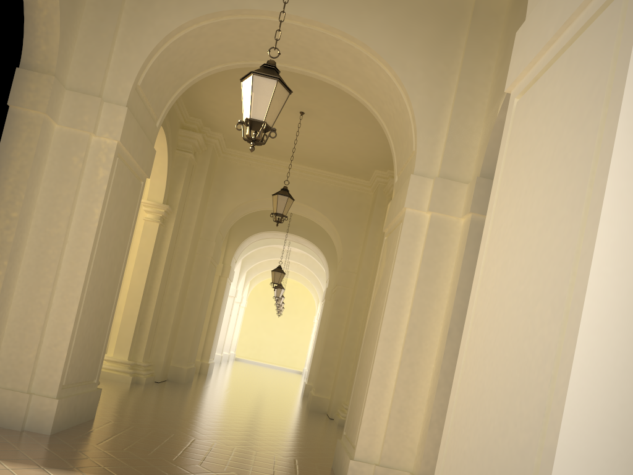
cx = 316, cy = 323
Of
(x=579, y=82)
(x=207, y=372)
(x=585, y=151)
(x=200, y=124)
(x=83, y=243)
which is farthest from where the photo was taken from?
(x=207, y=372)

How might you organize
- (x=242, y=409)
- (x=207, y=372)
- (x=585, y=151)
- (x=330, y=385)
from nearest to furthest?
(x=585, y=151) < (x=242, y=409) < (x=330, y=385) < (x=207, y=372)

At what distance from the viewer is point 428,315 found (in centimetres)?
657

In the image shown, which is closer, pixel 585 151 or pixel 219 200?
pixel 585 151

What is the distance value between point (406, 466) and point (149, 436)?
11.4 feet

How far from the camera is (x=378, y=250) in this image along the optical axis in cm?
1412

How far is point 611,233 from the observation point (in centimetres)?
216

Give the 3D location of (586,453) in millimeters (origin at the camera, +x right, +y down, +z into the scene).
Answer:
(1056, 507, 2118)

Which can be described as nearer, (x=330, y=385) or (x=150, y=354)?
(x=150, y=354)

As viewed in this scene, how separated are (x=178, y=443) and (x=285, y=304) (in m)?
34.6

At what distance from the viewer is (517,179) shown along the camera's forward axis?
3.16 m

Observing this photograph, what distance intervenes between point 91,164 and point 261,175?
356 inches

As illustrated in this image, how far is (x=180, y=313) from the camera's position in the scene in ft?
48.1

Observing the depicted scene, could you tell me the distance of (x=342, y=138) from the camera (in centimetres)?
1259

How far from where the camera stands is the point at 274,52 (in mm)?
7650

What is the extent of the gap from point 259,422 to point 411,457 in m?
4.83

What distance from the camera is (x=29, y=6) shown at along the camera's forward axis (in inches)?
234

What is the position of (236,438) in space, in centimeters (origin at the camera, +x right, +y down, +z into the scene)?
(-126, 181, 855)

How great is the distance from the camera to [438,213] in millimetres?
6619

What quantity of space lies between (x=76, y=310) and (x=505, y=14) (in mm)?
6407

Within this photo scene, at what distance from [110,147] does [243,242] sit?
43.6 feet

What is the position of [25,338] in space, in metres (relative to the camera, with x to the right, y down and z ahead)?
(-3.37, 0.17, 6.27)

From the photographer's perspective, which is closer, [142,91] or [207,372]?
[142,91]
